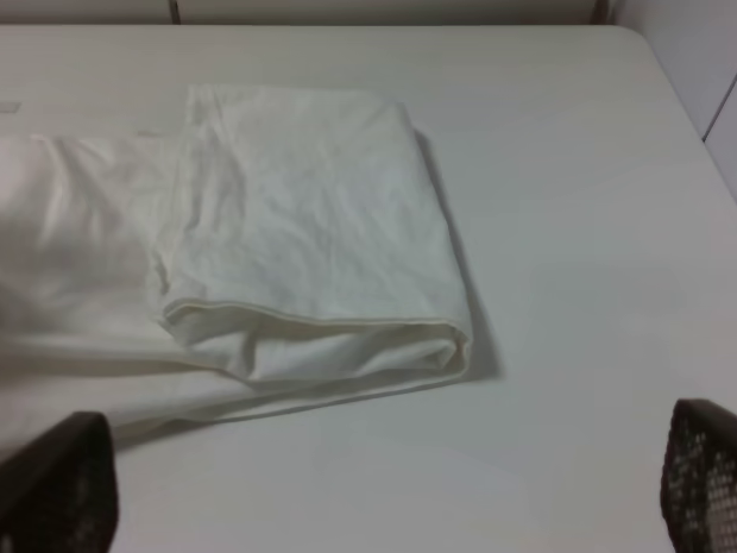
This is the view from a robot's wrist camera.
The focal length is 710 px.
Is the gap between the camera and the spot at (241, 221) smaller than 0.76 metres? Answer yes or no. yes
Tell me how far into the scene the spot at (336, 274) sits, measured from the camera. That's 0.43 metres.
